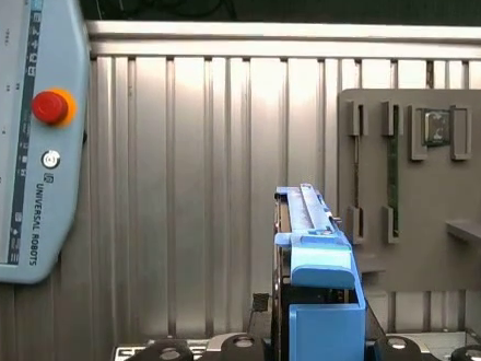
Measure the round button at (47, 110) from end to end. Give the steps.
True size ≈ 2.9 cm
Edge pixels: (42, 121), (57, 93)
Apparent size = √((57 − 42)² + (121 − 93)²) = 32 px
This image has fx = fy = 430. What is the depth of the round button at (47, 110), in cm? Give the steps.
Distance from the camera = focal length × true size / apparent size = 430 × 2.9 / 32 = 39.0 cm
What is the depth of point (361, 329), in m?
0.114
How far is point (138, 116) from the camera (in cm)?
44.5
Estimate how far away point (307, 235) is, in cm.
12.9
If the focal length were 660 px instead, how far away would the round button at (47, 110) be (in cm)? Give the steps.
Distance from the camera = focal length × true size / apparent size = 660 × 2.9 / 32 = 59.8 cm
